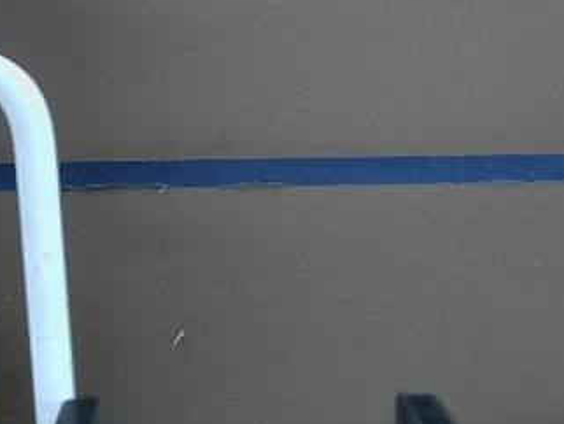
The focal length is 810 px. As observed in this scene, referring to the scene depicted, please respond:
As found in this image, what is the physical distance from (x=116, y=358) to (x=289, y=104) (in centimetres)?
11.0

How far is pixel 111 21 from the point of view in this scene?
0.27 meters

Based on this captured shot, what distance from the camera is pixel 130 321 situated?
29.0 cm

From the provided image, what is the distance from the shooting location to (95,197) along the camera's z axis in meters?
0.28

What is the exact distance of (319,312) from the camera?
295 mm

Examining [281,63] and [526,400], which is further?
[526,400]

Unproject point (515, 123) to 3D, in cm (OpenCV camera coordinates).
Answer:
(8.1, -3.1, 29.0)

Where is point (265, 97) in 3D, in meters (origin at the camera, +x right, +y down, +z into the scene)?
(-0.006, -0.040, 0.282)

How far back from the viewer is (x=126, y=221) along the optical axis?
11.22 inches

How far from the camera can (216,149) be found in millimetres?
284

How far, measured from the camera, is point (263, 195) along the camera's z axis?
0.29 m

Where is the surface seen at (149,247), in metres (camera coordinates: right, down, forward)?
(-0.047, 0.013, 0.287)

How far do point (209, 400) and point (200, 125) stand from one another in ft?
0.32

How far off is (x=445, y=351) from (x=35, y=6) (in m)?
0.19

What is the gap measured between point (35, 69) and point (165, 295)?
0.09 meters

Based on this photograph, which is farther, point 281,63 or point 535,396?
point 535,396

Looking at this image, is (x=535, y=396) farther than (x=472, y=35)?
Yes

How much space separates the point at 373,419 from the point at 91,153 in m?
0.14

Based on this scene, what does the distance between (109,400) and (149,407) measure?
15mm

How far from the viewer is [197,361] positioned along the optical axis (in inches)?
11.57

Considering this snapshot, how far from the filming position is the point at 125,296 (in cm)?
28.9
